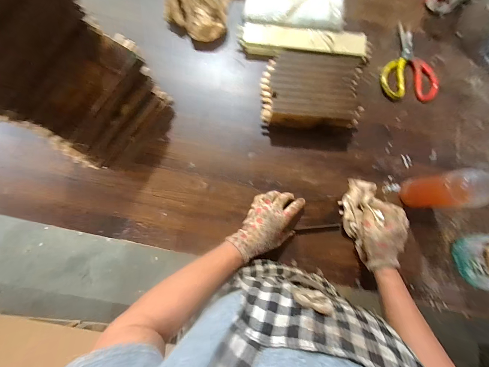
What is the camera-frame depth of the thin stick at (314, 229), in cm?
45.8
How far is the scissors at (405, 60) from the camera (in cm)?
51.8
